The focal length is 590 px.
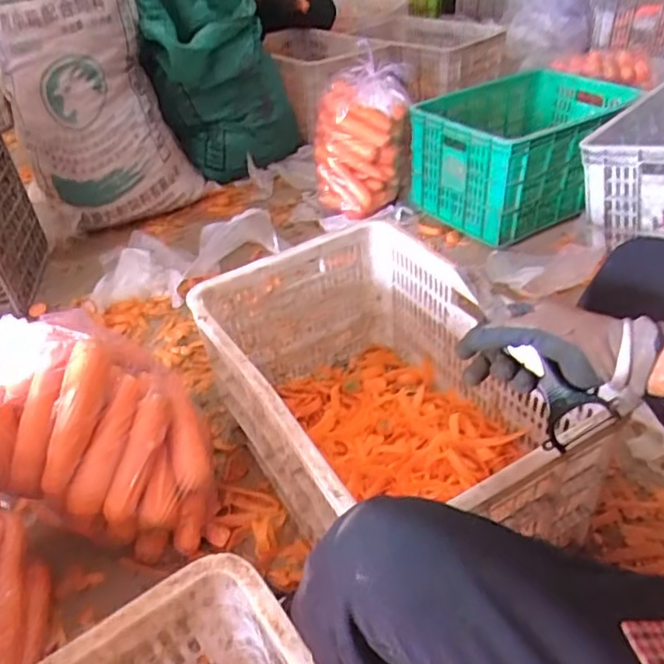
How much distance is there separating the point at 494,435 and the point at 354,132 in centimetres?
86.4

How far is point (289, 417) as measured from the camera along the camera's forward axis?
2.100ft

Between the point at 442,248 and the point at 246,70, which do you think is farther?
the point at 246,70

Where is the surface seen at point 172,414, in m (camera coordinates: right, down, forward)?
(-0.221, 0.115, 0.813)

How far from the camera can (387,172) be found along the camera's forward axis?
1.476 metres

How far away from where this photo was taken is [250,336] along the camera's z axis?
3.116 feet

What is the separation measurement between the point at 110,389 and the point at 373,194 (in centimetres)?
93.4

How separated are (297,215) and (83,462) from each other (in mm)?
985

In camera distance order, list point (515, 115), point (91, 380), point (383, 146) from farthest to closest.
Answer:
point (515, 115), point (383, 146), point (91, 380)

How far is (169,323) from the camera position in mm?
1257

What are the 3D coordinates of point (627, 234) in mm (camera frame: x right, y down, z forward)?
(607, -200, 1200)

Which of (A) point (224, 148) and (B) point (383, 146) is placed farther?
(A) point (224, 148)

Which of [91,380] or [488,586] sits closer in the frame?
[488,586]

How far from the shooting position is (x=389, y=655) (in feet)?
1.185

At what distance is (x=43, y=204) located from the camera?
5.049 ft

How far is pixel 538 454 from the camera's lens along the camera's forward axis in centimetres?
57.3

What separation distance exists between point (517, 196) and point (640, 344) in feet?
2.936

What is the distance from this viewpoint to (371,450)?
0.870 metres

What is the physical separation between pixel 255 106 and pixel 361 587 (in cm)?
158.3

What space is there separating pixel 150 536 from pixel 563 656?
0.592 metres

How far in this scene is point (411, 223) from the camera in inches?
58.75

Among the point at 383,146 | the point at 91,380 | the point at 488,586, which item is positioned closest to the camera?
the point at 488,586

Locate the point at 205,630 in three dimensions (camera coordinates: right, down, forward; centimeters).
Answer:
(-11.8, 27.9, 54.5)
